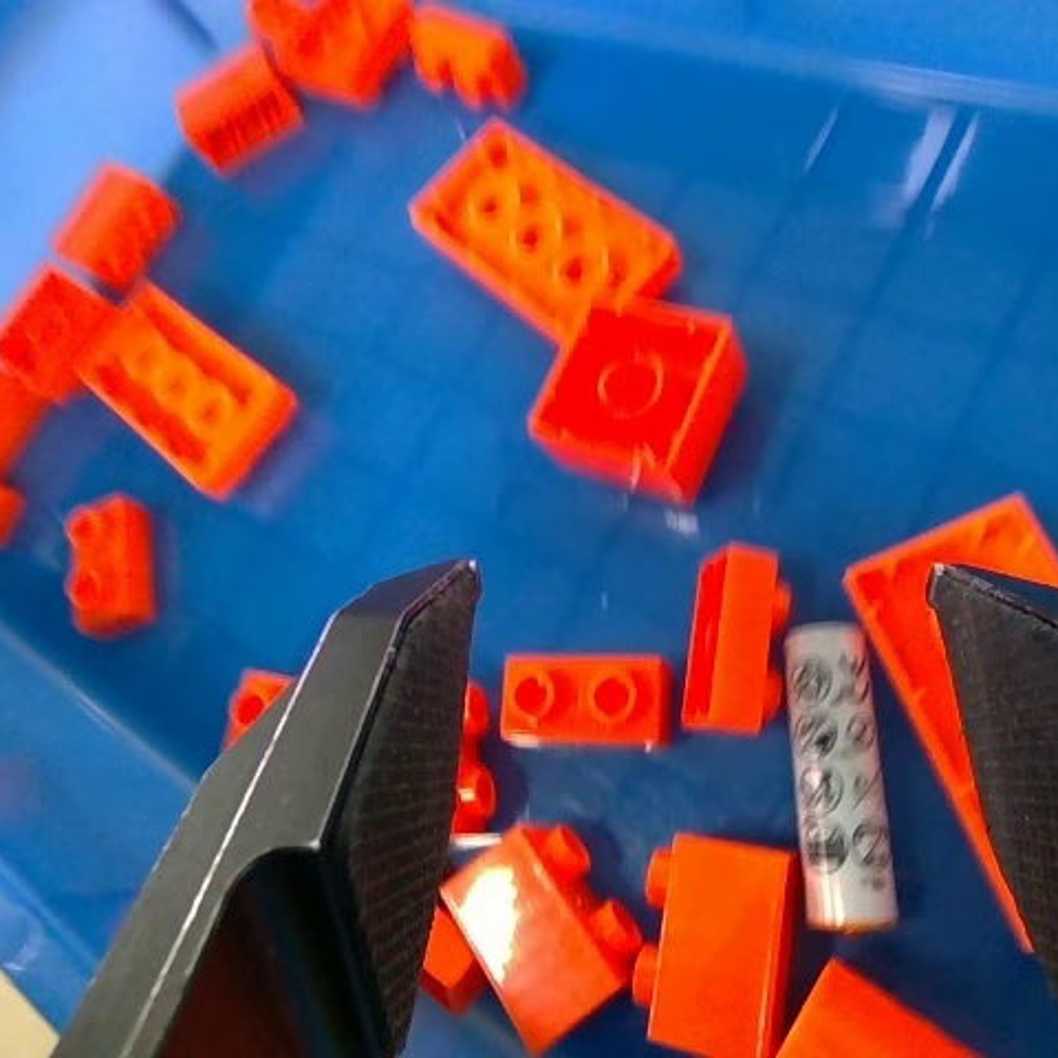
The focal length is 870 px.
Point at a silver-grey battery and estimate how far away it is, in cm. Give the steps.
Location: (843, 825)
Opposite edges: (823, 625), (853, 930)
Apparent span = √((853 − 823)² + (930 − 625)²) = 306 px
Real span ≈ 4.7 cm
Distance from the camera = focal length × real span / apparent span = 870 × 4.7 / 306 = 13.4 cm
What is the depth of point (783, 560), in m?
0.17
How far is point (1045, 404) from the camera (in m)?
0.16
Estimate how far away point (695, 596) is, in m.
0.17
